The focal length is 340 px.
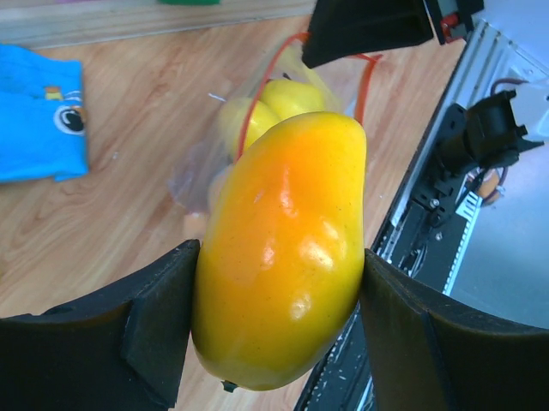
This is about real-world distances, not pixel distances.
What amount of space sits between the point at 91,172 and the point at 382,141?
1.346 ft

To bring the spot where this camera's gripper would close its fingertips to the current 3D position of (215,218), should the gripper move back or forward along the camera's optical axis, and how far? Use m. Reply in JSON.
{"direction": "back", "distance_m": 0.020}

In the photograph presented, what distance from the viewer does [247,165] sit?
0.132m

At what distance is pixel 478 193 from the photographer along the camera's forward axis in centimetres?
54.5

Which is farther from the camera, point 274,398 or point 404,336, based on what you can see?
point 274,398

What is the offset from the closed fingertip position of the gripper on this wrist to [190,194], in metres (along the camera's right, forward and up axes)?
(-0.113, 0.280, 0.036)

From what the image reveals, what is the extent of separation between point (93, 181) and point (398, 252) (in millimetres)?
419

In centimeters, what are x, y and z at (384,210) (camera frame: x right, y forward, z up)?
(15.5, 49.6, -0.3)

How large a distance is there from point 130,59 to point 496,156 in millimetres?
496

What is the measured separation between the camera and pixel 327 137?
134 millimetres

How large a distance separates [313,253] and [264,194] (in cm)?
2.7

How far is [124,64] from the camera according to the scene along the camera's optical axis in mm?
444

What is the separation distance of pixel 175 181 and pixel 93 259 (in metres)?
0.132

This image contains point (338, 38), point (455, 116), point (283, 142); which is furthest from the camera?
point (455, 116)

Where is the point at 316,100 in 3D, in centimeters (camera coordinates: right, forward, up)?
(4.2, 37.5, 12.1)

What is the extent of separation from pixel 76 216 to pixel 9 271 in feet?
0.290

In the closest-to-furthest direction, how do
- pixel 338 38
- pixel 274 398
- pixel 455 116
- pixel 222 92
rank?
1. pixel 338 38
2. pixel 274 398
3. pixel 222 92
4. pixel 455 116

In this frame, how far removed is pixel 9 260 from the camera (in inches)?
14.40

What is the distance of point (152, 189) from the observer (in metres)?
0.420

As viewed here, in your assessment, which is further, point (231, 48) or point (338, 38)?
point (231, 48)

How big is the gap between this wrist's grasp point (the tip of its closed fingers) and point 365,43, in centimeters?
13.9

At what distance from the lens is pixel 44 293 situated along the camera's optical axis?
14.46 inches

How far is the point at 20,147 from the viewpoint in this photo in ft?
1.221

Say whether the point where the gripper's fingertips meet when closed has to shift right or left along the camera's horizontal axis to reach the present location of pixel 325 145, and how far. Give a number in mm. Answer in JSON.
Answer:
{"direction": "right", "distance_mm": 19}

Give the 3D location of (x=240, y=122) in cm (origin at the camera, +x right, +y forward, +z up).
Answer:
(-3.7, 32.0, 8.2)

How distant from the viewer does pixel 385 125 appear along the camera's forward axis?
0.528 meters

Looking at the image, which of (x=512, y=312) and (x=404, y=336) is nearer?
(x=404, y=336)
